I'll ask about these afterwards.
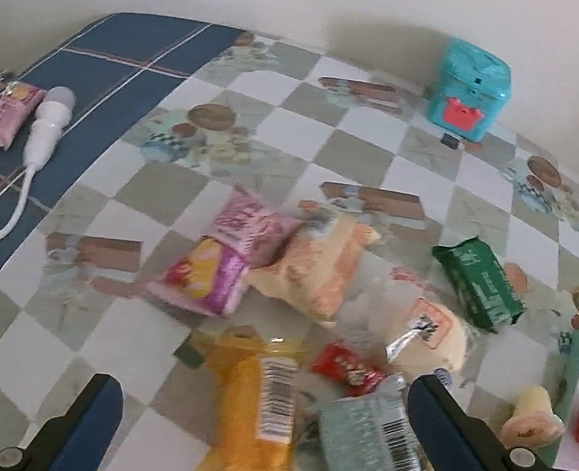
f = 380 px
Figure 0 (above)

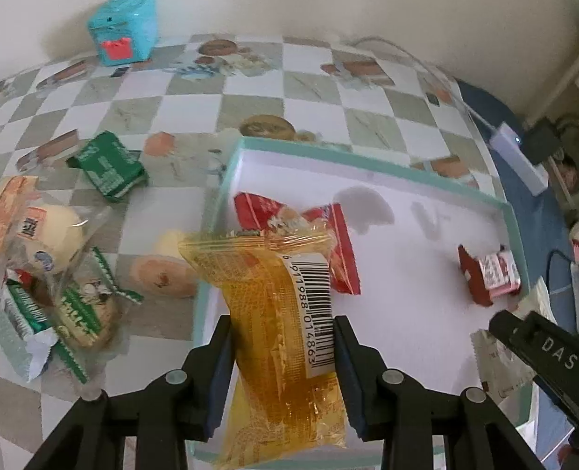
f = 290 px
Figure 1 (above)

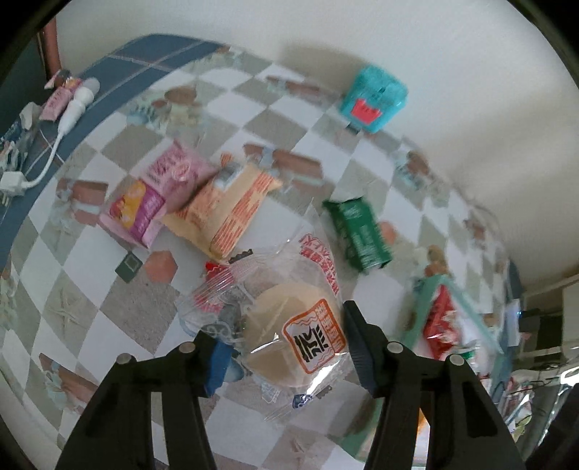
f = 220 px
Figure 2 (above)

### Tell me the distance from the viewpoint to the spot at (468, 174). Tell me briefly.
317 millimeters from the camera.

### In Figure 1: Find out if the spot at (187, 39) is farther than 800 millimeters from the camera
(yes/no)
no

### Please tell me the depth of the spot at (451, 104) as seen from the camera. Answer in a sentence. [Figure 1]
Its depth is about 352 millimeters.

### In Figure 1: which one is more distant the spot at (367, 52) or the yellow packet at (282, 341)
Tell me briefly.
the spot at (367, 52)

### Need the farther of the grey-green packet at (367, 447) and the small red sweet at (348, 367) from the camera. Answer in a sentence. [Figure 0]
The more distant is the small red sweet.

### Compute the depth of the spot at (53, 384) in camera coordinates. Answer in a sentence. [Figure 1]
The camera is 142 millimeters from the spot at (53, 384).

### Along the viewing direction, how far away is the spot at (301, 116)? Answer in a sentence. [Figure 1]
It's 280 millimeters away.

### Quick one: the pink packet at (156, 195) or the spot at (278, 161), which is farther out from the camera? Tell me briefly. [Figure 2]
the spot at (278, 161)

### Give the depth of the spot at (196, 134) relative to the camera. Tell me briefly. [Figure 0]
357 millimeters.

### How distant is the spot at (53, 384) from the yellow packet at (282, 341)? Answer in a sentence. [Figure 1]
I'd say 199 millimeters.

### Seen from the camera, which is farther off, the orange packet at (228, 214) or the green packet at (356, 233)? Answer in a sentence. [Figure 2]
The farther one is the green packet.

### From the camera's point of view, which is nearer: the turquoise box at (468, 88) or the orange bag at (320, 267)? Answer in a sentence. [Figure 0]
The orange bag is nearer.

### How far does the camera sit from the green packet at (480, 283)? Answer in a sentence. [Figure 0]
It's roughly 262 millimeters from the lens.

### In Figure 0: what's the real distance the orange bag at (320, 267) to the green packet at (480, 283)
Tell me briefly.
Around 130 millimeters, point to point.

